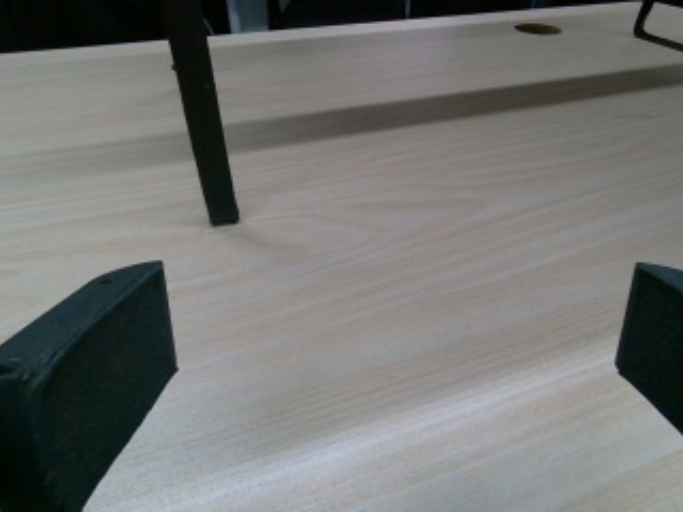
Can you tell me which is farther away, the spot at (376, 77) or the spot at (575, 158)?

the spot at (376, 77)

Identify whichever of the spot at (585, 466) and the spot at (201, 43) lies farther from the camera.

the spot at (201, 43)

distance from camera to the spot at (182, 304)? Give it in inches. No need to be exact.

7 inches

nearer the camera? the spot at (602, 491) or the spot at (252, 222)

the spot at (602, 491)

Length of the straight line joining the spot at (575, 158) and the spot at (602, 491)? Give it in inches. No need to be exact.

8 inches

